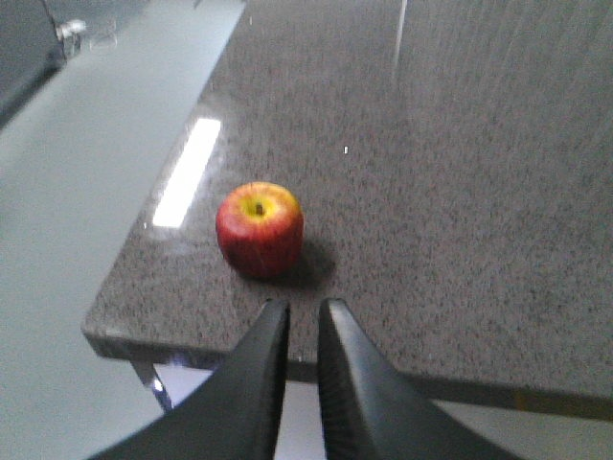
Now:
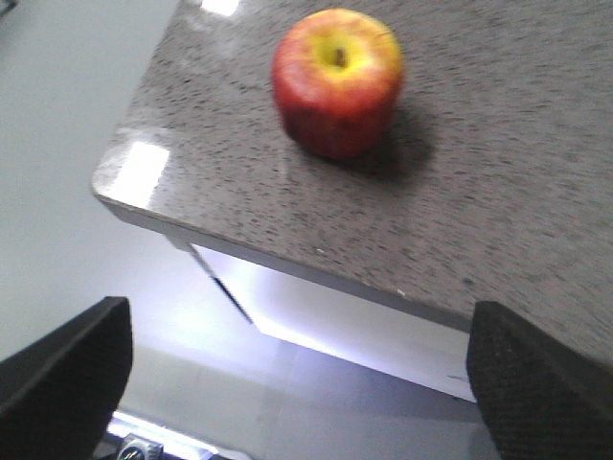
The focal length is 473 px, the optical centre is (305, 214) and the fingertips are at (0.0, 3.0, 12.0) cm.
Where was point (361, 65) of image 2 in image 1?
[273, 211]
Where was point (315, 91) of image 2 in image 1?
[245, 229]
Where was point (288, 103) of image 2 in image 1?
[228, 239]
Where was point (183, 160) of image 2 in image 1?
[154, 298]
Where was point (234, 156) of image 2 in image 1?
[192, 290]
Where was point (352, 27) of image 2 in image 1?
[265, 191]
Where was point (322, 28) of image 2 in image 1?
[246, 194]
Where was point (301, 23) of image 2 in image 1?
[232, 193]
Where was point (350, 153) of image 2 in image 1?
[274, 270]
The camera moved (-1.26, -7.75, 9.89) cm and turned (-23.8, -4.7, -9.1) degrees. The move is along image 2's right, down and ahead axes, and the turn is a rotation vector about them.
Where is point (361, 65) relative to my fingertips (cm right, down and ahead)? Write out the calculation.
Match in image 1: (273, 211)
Lens distortion: small
With the camera's turn undone = (273, 211) rotated by (23.8, 4.7, 9.1) degrees = (329, 0)
Disparity in y = 0 − 65 = -65 px
Pixels from centre = 0 − 214 = -214 px
Depth = (focal length × move down − pixels from centre × move ahead) / disparity = (473 × (-7.75) − (-214) × 9.89) / (-65) = (-3665.75 − (-2116.46)) / (-65) = -1549.29 / (-65) = 23.8 cm
Right of the camera = (x − centre x) × depth / focal length = (361 − 305) × 23.8 / 473 = 2.8 cm
Down from the camera = (y − centre y) × depth / focal length = (65 − 214) × 23.8 / 473 = -7.5 cm
Offset = (right, down, depth) − fingertips = (2.8, -7.5, 23.8) − (0.0, 3.0, 12.0) = (2.8, -10.5, 11.8) cm
Between the fingers? no
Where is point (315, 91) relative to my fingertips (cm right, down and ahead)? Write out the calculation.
Match in image 1: (245, 229)
Lens distortion: small
With the camera's turn undone = (245, 229) rotated by (23.8, 4.7, 9.1) degrees = (296, 17)
Disparity in y = 17 − 91 = -74 px
Pixels from centre = 17 − 214 = -197 px
Depth = (focal length × move down − pixels from centre × move ahead) / disparity = (473 × (-7.75) − (-197) × 9.89) / (-74) = (-3665.75 − (-1948.33)) / (-74) = -1717.42 / (-74) = 23.2 cm
Right of the camera = (x − centre x) × depth / focal length = (315 − 305) × 23.2 / 473 = 0.5 cm
Down from the camera = (y − centre y) × depth / focal length = (91 − 214) × 23.2 / 473 = -6.0 cm
Offset = (right, down, depth) − fingertips = (0.5, -6.0, 23.2) − (0.0, 3.0, 12.0) = (0.5, -9.0, 11.2) cm
Between the fingers? no
